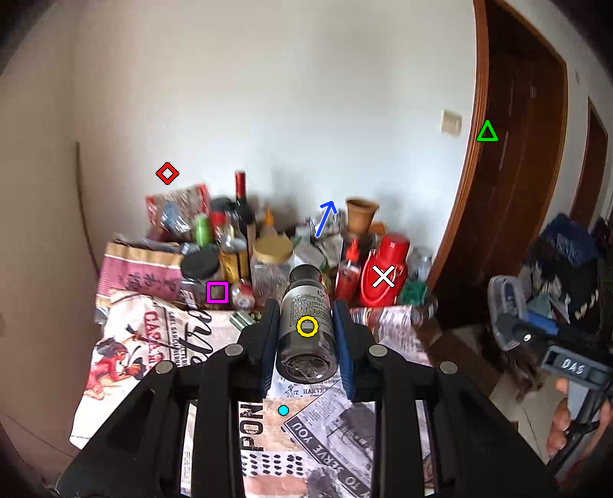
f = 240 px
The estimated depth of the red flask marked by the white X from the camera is 49.5 cm.
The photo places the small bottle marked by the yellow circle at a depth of 10.0 cm.
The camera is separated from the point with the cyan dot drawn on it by 33.4 cm.
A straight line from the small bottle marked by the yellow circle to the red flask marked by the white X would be 43.0 cm long.
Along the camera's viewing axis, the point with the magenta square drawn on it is 49.8 cm out.
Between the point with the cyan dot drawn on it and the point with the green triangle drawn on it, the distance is 184.2 cm.
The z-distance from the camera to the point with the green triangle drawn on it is 110.4 cm.
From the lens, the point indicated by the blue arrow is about 76.1 cm away.
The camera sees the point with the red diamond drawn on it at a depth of 63.7 cm.
